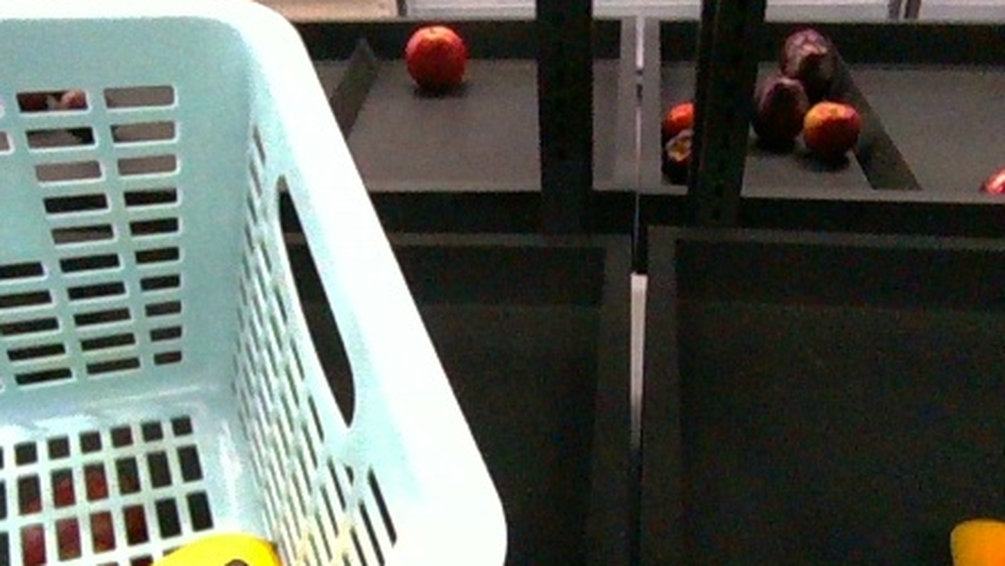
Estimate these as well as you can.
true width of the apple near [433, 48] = 9.6 cm
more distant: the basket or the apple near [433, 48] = the apple
